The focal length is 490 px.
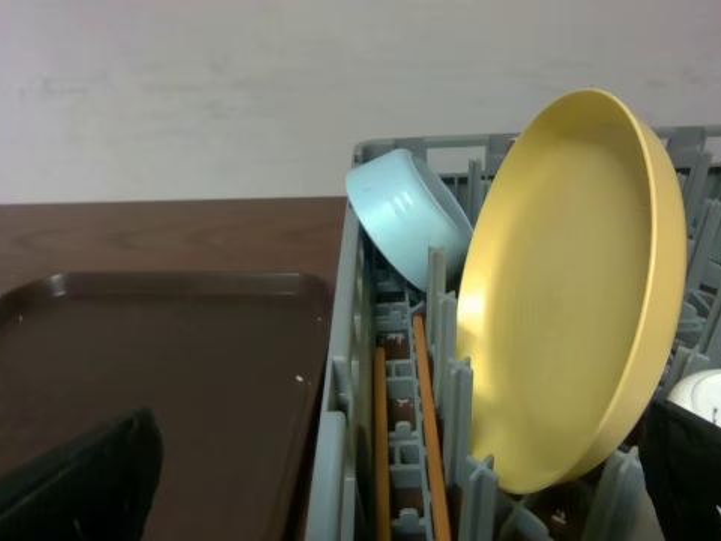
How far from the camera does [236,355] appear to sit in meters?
0.382

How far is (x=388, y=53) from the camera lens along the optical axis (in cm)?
53.7

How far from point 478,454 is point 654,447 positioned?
0.187 m

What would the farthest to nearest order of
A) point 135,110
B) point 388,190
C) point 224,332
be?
point 135,110, point 224,332, point 388,190

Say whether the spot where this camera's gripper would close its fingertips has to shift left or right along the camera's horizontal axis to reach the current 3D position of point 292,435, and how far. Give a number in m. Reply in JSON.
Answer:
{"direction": "left", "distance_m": 0.048}

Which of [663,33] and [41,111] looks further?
[41,111]

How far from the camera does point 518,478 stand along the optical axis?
0.220 metres

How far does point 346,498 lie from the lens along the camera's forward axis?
0.178 metres

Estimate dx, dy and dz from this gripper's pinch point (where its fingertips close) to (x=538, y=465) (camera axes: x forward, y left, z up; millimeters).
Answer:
(122, -75, -54)

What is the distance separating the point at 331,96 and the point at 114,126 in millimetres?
267

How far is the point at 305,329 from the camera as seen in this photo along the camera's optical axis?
403 mm

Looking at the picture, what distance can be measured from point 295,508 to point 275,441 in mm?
50

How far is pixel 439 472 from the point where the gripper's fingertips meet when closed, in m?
0.181

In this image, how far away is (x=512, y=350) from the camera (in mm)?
285

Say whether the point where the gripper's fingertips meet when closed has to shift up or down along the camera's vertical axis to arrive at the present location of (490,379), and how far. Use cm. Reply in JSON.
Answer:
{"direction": "down", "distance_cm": 3.2}

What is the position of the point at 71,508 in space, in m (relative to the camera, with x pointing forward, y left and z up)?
(0.074, 0.043, -0.035)

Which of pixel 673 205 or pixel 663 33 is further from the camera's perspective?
pixel 663 33

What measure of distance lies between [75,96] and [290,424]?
19.71 inches

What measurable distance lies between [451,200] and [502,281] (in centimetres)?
10.0

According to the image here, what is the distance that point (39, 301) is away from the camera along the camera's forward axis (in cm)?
46.4

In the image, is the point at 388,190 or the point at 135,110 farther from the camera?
the point at 135,110

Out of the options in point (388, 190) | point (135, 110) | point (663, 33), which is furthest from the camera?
point (135, 110)

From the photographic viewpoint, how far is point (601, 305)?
21.9 centimetres

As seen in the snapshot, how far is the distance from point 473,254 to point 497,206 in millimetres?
36

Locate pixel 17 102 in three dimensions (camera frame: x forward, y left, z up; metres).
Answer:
(0.599, 0.406, 0.199)

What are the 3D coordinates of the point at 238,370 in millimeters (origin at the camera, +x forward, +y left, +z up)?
(367, 90, -74)

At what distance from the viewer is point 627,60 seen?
1.702ft
